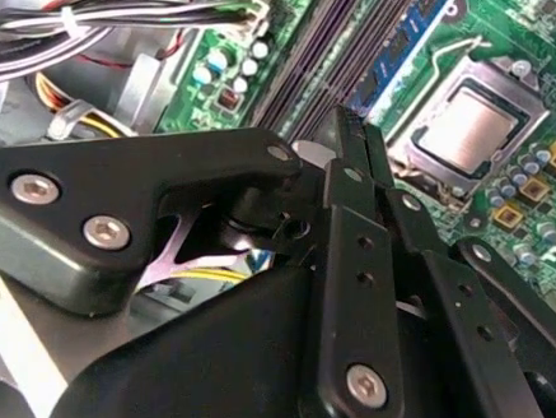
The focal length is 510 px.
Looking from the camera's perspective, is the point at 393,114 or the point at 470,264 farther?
the point at 393,114

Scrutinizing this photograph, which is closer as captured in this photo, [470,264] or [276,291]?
[276,291]

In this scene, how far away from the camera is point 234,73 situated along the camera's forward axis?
21.4 cm

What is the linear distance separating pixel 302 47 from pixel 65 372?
0.526 ft

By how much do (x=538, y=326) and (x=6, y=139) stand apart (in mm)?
202

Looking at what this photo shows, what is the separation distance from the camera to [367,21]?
0.191 metres

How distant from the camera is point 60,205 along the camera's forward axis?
7.6 centimetres

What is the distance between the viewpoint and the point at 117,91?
0.244 m

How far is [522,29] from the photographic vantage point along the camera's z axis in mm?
189

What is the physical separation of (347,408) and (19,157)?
0.061 m

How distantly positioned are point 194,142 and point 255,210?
0.067 feet

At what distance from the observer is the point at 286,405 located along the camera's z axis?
0.068 meters

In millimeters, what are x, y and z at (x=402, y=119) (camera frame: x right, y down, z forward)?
(54, -39, 215)

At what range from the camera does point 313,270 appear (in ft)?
0.303

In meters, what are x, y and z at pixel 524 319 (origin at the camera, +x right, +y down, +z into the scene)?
(0.052, 0.023, 0.105)

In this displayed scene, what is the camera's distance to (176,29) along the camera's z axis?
22.2 cm

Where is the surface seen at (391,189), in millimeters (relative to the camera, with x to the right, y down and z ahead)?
(30, -5, 134)

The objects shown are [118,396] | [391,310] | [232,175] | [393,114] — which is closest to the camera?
[118,396]

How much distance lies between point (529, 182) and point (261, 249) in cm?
15.9

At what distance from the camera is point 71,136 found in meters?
0.215

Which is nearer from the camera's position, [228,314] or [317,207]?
[228,314]

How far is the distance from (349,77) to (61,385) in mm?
168

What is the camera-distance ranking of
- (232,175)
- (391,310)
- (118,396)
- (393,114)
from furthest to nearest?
(393,114) → (232,175) → (391,310) → (118,396)
